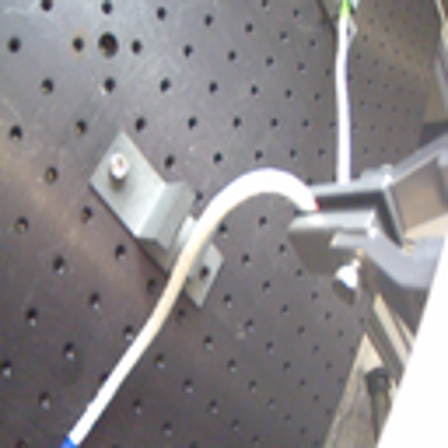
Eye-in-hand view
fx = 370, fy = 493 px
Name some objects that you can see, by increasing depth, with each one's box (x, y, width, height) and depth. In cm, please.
- silver bolt: [108, 154, 22, 28]; 19.0 cm
- metal bracket: [91, 133, 133, 175]; 19.6 cm

